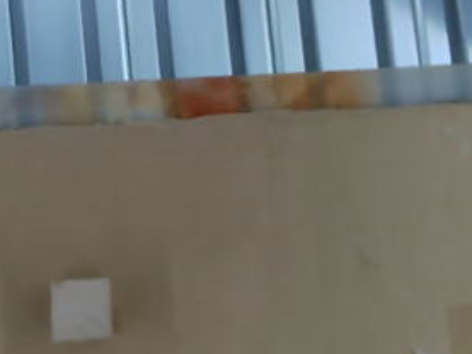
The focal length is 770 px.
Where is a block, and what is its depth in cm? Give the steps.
Position in the image: (80, 295)
Edges: (79, 279), (82, 338)
Size in pixels = sqrt((82 - 79)**2 + (338 - 279)**2) = 59 px
Physical size ~ 2.8 cm
Distance from the camera = focal length * physical size / size in pixels = 770 * 2.8 / 59 = 36.5 cm
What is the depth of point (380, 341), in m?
0.394
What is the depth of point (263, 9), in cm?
42.5
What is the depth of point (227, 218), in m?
0.402
